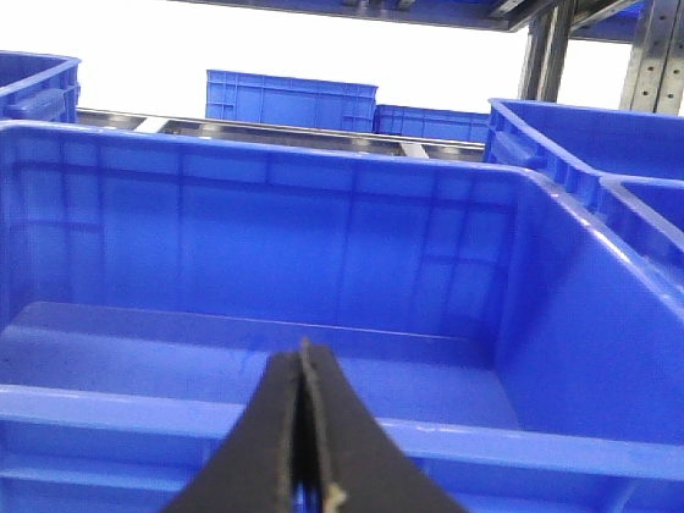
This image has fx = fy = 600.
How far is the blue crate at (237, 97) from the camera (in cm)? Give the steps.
Actual size ≈ 42.3 cm
Opposite edges: (207, 93), (373, 109)
Size in pixels = √((373 - 207)² + (109 - 93)²) = 167 px
Distance = focal length × actual size / size in pixels = 600 × 42.3 / 167 = 152.0 cm
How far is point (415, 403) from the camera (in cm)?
45.1
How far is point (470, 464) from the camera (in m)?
0.192
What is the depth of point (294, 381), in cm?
9.8
